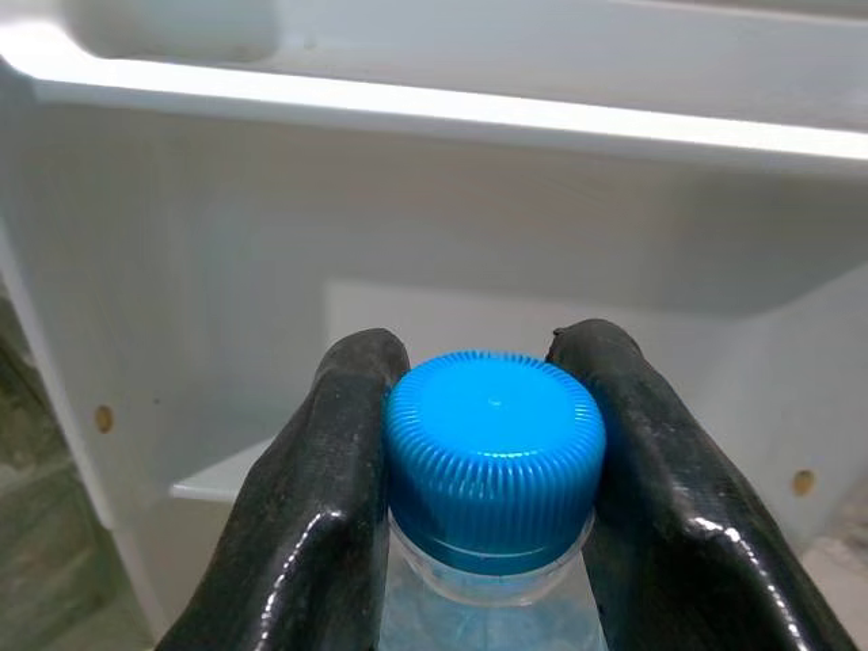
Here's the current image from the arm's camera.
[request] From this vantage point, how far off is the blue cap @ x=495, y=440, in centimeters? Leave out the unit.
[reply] 6.7
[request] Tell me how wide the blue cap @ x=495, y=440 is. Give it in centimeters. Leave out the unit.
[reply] 2.7
